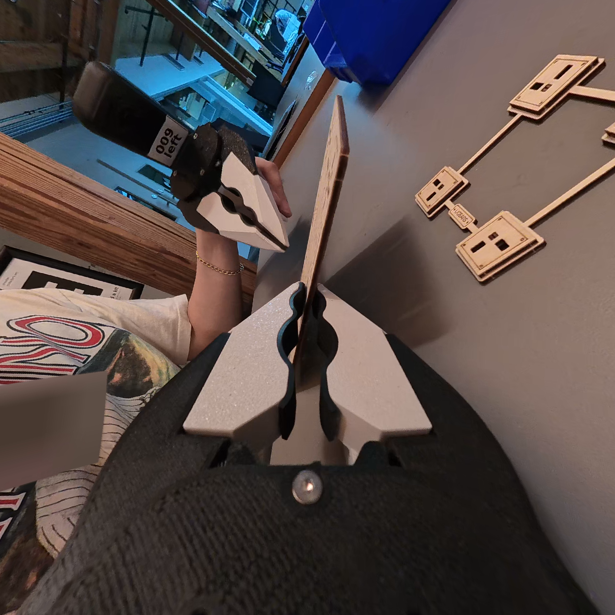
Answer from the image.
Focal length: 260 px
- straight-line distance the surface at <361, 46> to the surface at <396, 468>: 362 mm
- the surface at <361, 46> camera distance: 259 mm
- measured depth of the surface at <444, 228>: 143 mm
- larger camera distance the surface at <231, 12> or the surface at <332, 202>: The surface at <231, 12>
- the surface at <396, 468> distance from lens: 52 mm
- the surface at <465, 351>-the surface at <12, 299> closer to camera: The surface at <465, 351>
